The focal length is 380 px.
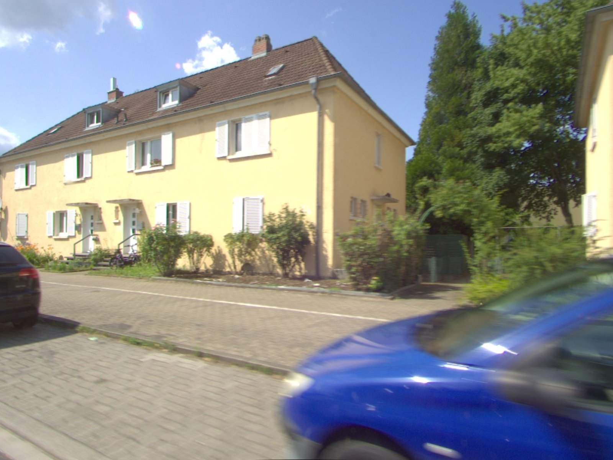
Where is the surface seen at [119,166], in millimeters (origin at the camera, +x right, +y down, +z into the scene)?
(-8840, -2902, 17722)

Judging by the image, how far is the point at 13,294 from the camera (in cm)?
551

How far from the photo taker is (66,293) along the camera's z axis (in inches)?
362

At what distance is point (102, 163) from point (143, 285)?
10256 mm

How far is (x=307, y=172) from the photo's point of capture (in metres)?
12.5

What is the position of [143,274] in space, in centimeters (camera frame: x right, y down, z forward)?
(-577, 152, 1324)

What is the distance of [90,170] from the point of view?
1884cm

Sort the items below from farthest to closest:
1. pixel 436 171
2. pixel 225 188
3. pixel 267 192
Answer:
pixel 436 171
pixel 225 188
pixel 267 192

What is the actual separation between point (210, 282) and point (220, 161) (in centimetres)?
519

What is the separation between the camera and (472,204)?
995cm

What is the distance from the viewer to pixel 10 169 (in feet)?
76.8

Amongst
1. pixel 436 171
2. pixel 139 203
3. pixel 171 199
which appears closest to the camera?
pixel 171 199

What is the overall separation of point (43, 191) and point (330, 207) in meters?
18.4

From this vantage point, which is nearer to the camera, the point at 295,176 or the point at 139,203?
the point at 295,176

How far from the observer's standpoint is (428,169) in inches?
808

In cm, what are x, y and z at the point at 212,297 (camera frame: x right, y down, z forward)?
(-221, 151, 874)

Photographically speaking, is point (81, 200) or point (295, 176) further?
point (81, 200)

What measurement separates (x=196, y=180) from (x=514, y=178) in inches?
588

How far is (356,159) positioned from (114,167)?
11818mm

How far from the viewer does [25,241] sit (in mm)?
21779

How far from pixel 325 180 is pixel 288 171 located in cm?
148

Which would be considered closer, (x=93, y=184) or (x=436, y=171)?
(x=93, y=184)

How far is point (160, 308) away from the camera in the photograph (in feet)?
24.1
